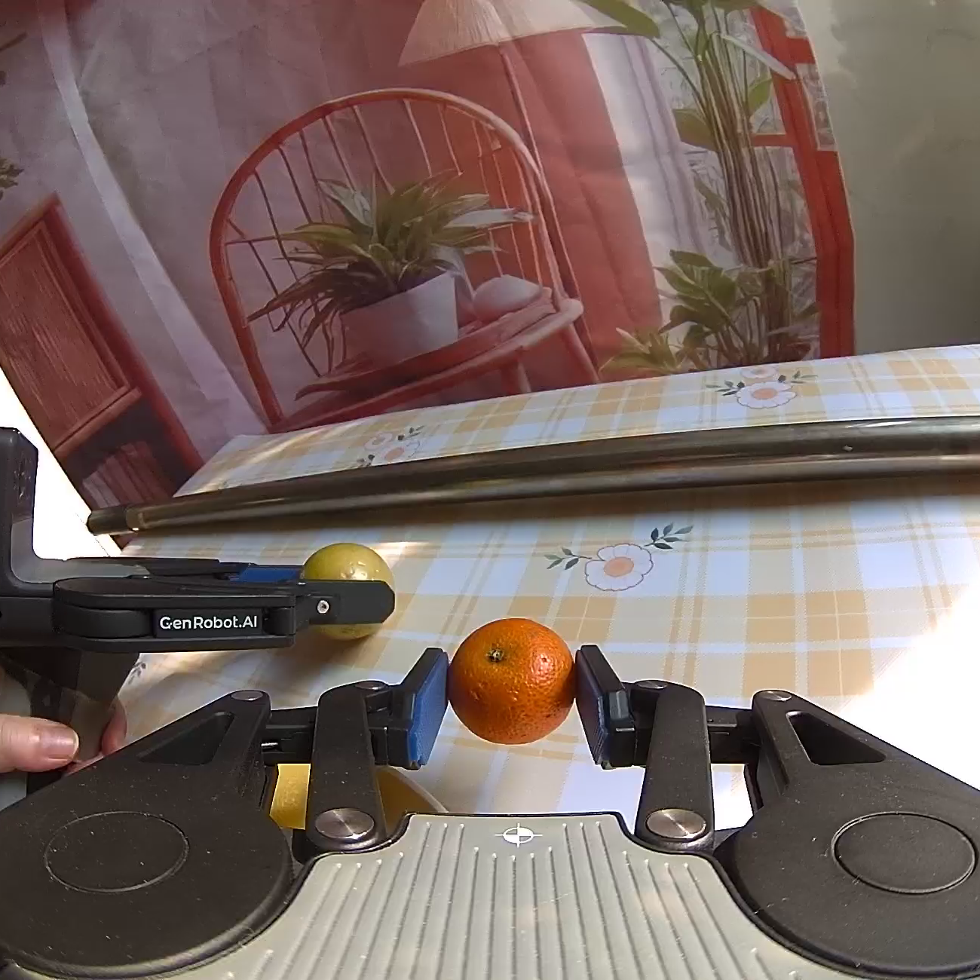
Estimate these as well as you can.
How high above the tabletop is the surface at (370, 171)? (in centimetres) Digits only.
21.8
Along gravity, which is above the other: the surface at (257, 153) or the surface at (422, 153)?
surface at (257, 153)
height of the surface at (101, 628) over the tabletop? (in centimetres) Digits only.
11.4
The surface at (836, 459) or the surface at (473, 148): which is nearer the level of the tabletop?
surface at (836, 459)
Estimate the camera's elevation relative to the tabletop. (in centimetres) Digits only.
17.6
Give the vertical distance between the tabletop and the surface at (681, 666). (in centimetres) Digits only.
0.0
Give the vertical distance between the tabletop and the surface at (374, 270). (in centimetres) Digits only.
10.4
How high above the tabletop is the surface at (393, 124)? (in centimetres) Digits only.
26.3
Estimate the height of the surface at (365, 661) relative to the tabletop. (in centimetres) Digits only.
0.0
